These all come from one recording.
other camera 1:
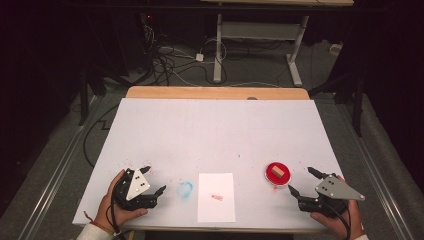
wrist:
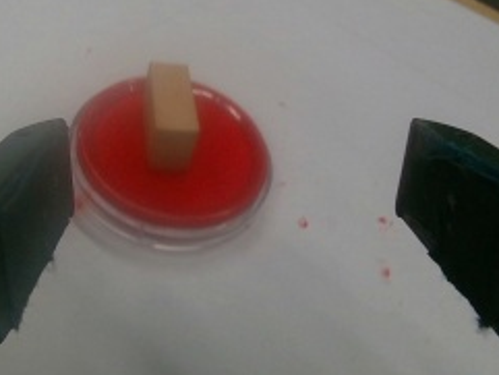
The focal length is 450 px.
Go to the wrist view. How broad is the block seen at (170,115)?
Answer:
0.7 inches.
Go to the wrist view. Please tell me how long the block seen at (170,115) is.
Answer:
1.6 inches.
